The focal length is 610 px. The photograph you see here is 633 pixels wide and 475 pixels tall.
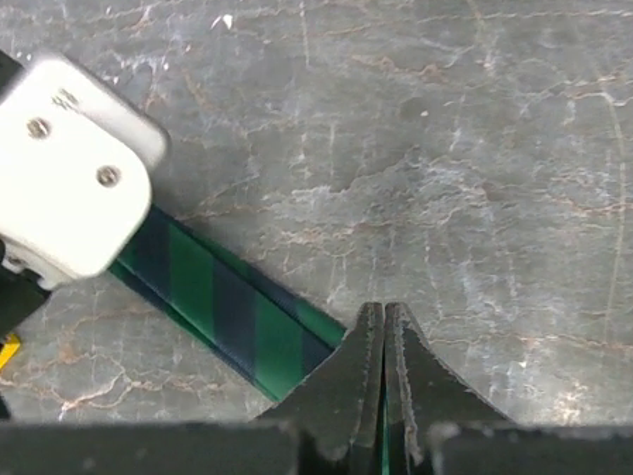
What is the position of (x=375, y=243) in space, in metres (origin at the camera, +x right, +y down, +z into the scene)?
(0.030, 0.003, 0.297)

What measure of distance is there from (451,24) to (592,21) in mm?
68

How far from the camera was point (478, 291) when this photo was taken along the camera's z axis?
0.28 m

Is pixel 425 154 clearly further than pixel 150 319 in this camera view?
No

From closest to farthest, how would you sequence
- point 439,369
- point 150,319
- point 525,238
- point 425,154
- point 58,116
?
point 439,369, point 58,116, point 525,238, point 425,154, point 150,319

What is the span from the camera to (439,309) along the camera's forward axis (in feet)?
0.93

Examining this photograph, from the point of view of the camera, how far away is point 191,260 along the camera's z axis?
0.31 meters

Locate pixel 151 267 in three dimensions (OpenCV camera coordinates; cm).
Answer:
(-8.2, 1.5, 32.0)

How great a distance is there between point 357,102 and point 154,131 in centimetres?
15.0

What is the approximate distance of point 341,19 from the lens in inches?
12.53

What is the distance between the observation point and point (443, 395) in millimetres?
86

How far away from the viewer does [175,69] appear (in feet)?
1.13

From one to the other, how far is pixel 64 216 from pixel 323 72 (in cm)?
18.0

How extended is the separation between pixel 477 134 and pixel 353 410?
23.1 centimetres

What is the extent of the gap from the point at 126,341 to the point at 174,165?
0.10 meters

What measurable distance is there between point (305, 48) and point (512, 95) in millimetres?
110

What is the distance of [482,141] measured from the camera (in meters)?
0.29

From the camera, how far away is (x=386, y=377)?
97 millimetres

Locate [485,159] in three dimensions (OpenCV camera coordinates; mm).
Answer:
(81, -37, 285)

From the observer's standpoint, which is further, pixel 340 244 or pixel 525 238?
pixel 340 244

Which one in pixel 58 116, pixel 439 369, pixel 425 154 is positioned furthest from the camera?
pixel 425 154

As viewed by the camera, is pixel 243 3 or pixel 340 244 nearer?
pixel 340 244

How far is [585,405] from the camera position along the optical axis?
0.26 metres
